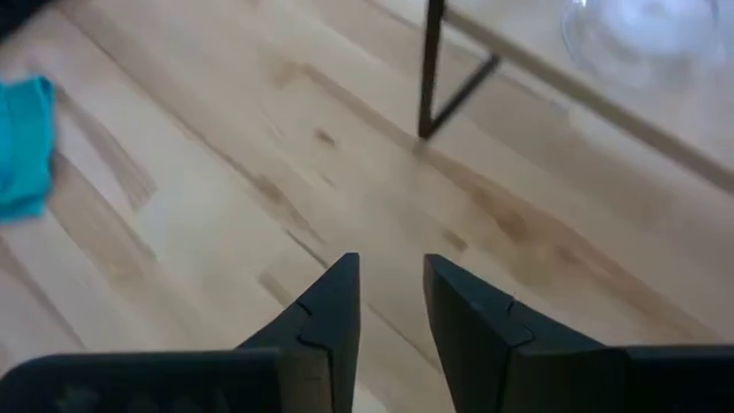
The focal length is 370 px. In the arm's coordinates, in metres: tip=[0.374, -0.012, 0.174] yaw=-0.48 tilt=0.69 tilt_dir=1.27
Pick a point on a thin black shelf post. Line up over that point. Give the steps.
Thin black shelf post: at (430, 69)
Going straight down, the gripper lands at: (416, 304)
Error right in the picture ≈ 0.016 m
Error up in the picture ≈ 0.136 m
Picture right, in the arm's axes = (cos(yaw), sin(yaw)) = (cos(-0.48), sin(-0.48)) = (0.887, -0.462)
Picture up, in the arm's axes = (-sin(yaw), cos(yaw)) = (0.462, 0.887)
Move = error right × picture right + error up × picture up = 0.016 × (0.887, -0.462) + 0.136 × (0.462, 0.887) = (0.077, 0.113) m
New position = tip + move = (0.374, -0.012) + (0.077, 0.113) = (0.451, 0.101) m
Distance to move = √(0.077² + 0.113²) = 0.137 m
Lined up to begin with (within 0.02 m)? 0.137 ≥ 0.02, so no
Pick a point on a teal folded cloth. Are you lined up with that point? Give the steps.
Teal folded cloth: at (23, 137)
Going straight down, the gripper lands at: (416, 304)
Error right in the picture ≈ -0.368 m
Error up in the picture ≈ 0.157 m
Picture right, in the arm's axes = (cos(yaw), sin(yaw)) = (cos(-0.48), sin(-0.48)) = (0.887, -0.462)
Picture up, in the arm's axes = (-sin(yaw), cos(yaw)) = (0.462, 0.887)
Move = error right × picture right + error up × picture up = -0.368 × (0.887, -0.462) + 0.157 × (0.462, 0.887) = (-0.254, 0.309) m
New position = tip + move = (0.374, -0.012) + (-0.254, 0.309) = (0.120, 0.297) m
Distance to move = √((-0.254)² + 0.309²) = 0.400 m
Lined up (within 0.02 m)? 0.400 ≥ 0.02, so no
